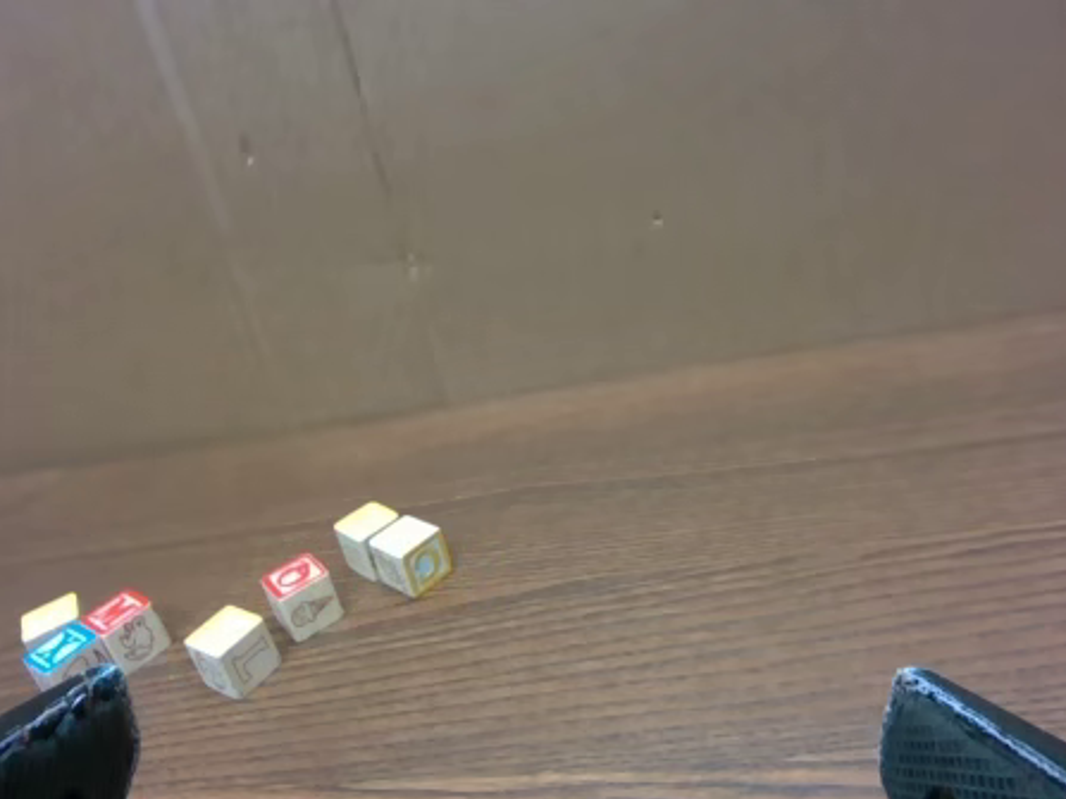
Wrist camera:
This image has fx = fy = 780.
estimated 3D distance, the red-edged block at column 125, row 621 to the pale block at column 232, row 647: 8 cm
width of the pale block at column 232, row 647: 4 cm
